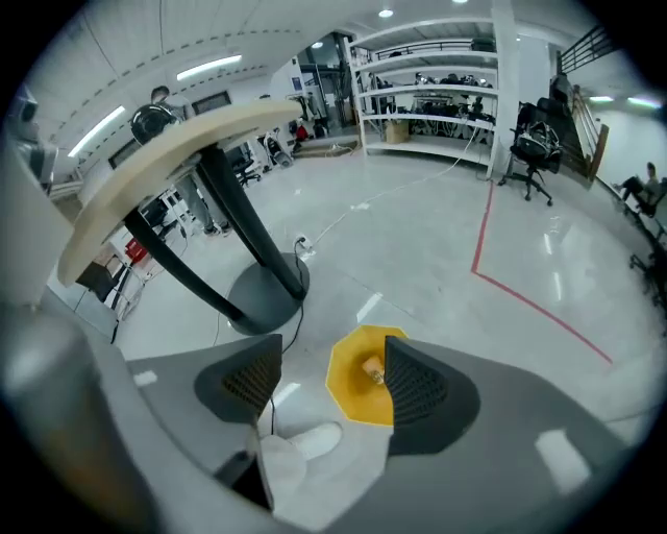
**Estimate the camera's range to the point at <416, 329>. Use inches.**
About 23 in

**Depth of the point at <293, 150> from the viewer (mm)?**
About 4022 mm

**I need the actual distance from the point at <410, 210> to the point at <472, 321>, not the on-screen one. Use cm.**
About 88 cm

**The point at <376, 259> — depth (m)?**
About 0.88 m

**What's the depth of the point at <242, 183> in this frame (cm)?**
About 287 cm

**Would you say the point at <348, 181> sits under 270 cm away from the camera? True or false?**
True

